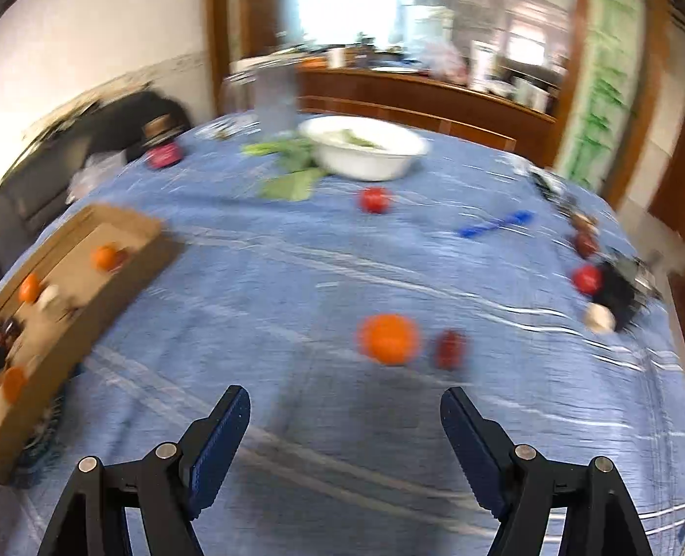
<question>Let me know the depth of the red date @ (x=449, y=348). Roughly is fine.</question>
<answer>18 centimetres.</answer>
<question>Let me know the depth of the white bowl @ (x=364, y=148). Roughly is fine.</question>
<answer>31 centimetres.</answer>
<question>Let me know the depth of the surface at (x=535, y=272). Roughly is fine.</question>
<answer>25 centimetres.</answer>
<question>Let me know the depth of the surface at (x=226, y=69). Roughly is fine.</question>
<answer>116 centimetres.</answer>
<question>Let me know the depth of the surface at (x=568, y=440). Roughly is fine.</question>
<answer>13 centimetres.</answer>
<question>Let me know the depth of the surface at (x=383, y=298). Roughly is fine.</question>
<answer>22 centimetres.</answer>
<question>At what distance from the camera does the surface at (x=324, y=205) appear? Roughly is fine.</question>
<answer>31 centimetres.</answer>
